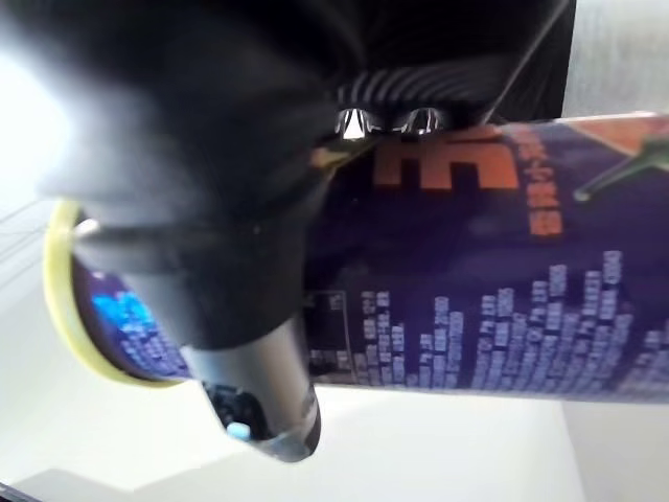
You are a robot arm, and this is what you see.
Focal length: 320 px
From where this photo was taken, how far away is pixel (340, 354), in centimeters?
~8.1 centimeters
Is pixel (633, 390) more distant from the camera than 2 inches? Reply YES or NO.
YES
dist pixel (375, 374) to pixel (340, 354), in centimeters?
~1.1 centimeters
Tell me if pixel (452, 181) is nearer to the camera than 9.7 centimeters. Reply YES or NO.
YES
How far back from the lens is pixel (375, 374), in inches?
~3.3 inches
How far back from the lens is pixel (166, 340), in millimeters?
~90 millimeters
